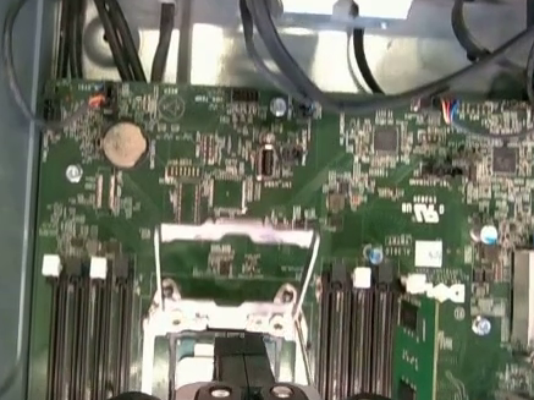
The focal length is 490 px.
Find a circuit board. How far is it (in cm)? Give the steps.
Pixel: (232, 197)
Opposite edges: (36, 255), (513, 259)
Span in pixels = √((513 − 36)² + (259 − 255)²) = 477 px
Real span ≈ 22.6 cm
Depth = focal length × real span ÷ span in pixels = 490 × 22.6 ÷ 477 = 23.2 cm
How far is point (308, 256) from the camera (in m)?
0.226
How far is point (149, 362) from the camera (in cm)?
22.2
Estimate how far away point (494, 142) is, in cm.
23.1
